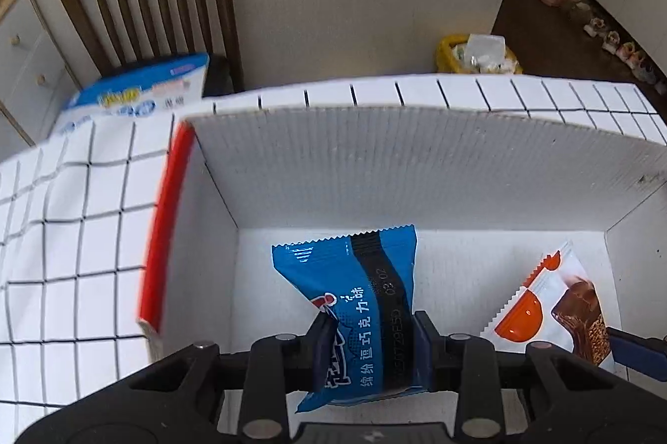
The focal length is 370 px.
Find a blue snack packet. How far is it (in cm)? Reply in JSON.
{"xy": [357, 296], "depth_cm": 13.5}
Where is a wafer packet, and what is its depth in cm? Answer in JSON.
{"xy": [555, 302], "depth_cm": 15.7}
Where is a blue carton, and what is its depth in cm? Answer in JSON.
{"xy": [143, 93], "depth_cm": 65.5}
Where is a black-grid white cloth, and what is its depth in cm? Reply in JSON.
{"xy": [52, 247], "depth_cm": 20.8}
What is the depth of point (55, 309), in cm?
19.3
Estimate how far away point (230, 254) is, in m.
0.204
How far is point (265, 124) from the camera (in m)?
0.145
